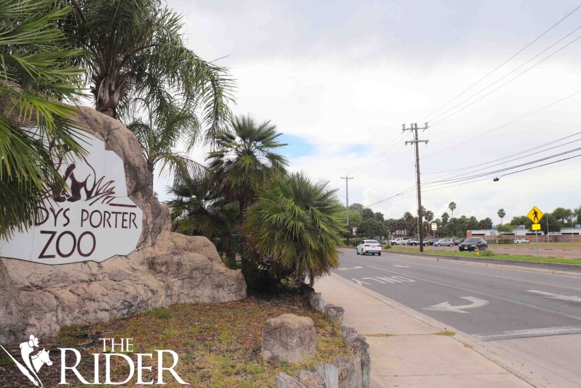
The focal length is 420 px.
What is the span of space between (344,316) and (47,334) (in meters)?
5.47

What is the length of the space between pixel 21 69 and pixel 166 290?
4.62m

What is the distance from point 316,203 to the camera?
8727mm

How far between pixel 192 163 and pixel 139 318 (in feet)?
15.3

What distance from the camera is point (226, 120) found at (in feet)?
29.6

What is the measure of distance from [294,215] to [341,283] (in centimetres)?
763

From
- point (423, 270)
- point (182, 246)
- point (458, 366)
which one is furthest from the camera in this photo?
point (423, 270)

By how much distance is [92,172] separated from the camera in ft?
22.5

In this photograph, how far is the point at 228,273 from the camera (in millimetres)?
8320

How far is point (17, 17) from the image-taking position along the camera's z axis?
3.75 m

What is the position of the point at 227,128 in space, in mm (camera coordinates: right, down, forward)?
(-1444, -1516, 9680)

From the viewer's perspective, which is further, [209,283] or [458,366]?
[209,283]

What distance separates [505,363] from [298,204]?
14.8ft

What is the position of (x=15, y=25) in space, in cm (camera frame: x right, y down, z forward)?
(-246, -151, 376)

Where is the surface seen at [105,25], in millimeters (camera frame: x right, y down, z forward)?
(-3463, -3149, 7879)

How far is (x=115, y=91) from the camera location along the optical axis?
885cm

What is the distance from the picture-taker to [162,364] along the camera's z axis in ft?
14.7

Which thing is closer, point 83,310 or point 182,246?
point 83,310

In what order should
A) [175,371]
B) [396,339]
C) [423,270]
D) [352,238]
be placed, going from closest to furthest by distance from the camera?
[175,371]
[396,339]
[423,270]
[352,238]

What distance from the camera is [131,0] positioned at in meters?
7.76

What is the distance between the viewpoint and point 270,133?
404 inches

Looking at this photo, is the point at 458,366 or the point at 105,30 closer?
the point at 458,366

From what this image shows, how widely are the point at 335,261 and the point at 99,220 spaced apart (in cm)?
436
